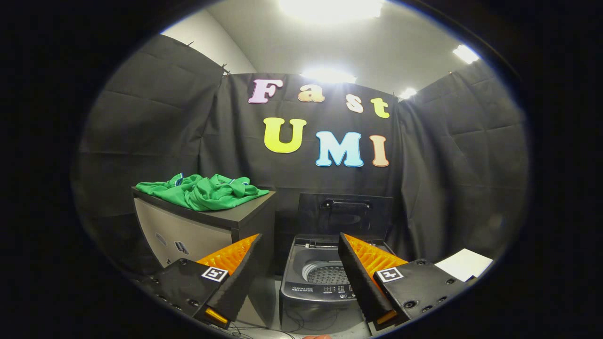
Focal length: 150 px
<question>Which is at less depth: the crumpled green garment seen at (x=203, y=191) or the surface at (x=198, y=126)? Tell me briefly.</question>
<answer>Looks like the crumpled green garment seen at (x=203, y=191).</answer>
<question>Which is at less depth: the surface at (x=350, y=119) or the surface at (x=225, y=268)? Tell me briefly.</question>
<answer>Looks like the surface at (x=225, y=268).</answer>
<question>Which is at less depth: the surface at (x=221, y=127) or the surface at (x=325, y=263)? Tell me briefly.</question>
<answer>Looks like the surface at (x=325, y=263).</answer>
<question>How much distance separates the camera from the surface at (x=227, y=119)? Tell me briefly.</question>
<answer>Estimated at 0.954 meters.</answer>
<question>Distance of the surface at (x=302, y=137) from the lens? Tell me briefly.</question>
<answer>1.103 meters or so.</answer>
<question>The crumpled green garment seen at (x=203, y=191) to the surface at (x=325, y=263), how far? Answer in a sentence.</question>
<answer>My estimate is 0.513 meters.</answer>
